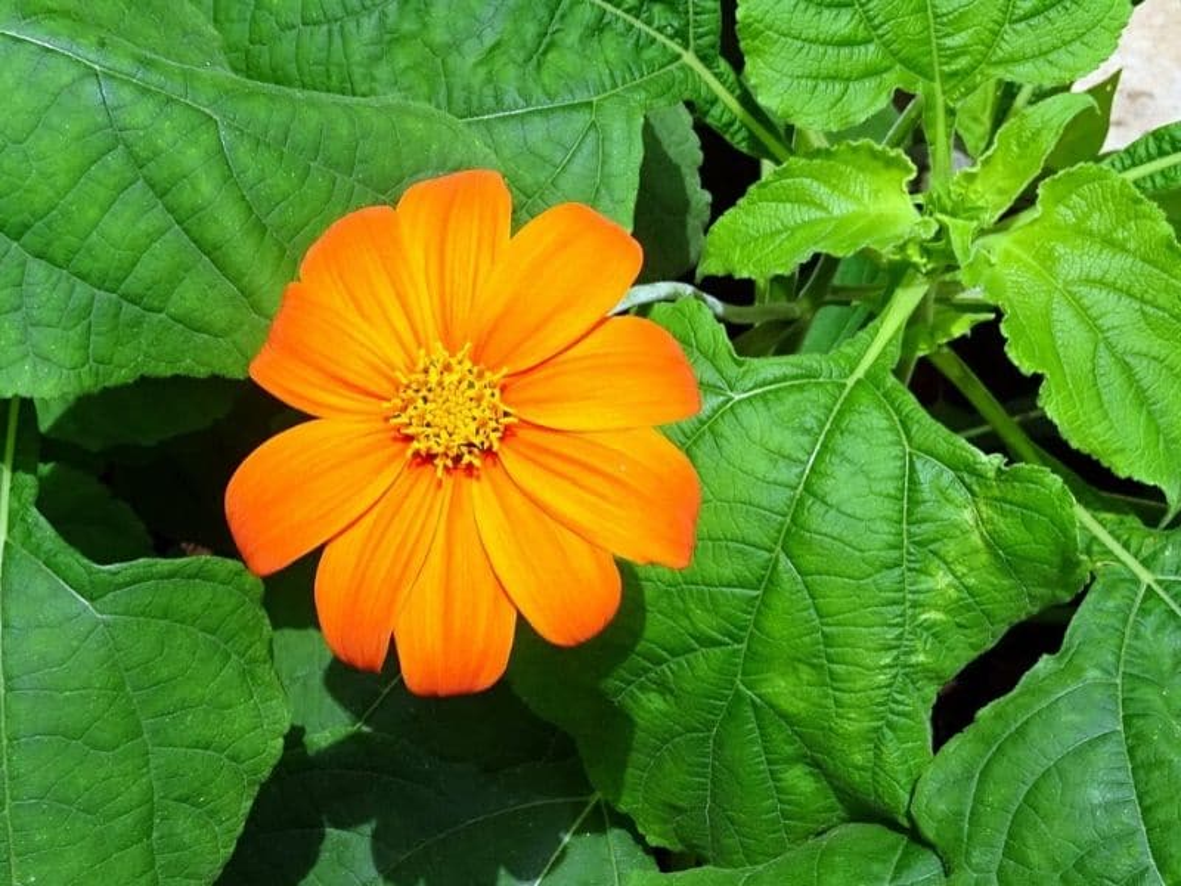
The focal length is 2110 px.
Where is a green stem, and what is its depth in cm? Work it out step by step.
Pixel: (1032, 455)
Endpoints: (938, 352), (1171, 603)
Size in pixels = sqrt((1171 - 938)^2 + (603 - 352)^2) = 342 px
Actual size: about 6.1 cm
Distance from the camera = focal length * actual size / size in pixels = 2110 * 6.1 / 342 = 37.6 cm
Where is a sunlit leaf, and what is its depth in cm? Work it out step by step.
Pixel: (815, 213)
Endpoints: (703, 257), (913, 174)
Size in pixels = sqrt((913 - 703)^2 + (257 - 174)^2) = 226 px
Actual size: about 3.6 cm
Distance from the camera = focal length * actual size / size in pixels = 2110 * 3.6 / 226 = 33.6 cm
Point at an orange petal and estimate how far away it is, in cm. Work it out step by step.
Pixel: (455, 610)
Endpoints: (449, 694), (462, 476)
Size in pixels = sqrt((462 - 449)^2 + (694 - 476)^2) = 218 px
Actual size: about 3.1 cm
Distance from the camera = focal length * actual size / size in pixels = 2110 * 3.1 / 218 = 30.0 cm
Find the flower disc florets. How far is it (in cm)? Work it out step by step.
Pixel: (450, 409)
Endpoints: (421, 352), (479, 467)
Size in pixels = sqrt((479 - 421)^2 + (467 - 352)^2) = 129 px
Actual size: about 1.8 cm
Distance from the camera = focal length * actual size / size in pixels = 2110 * 1.8 / 129 = 29.4 cm
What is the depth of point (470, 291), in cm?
30.3
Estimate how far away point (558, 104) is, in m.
0.344
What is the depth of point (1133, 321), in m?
0.320
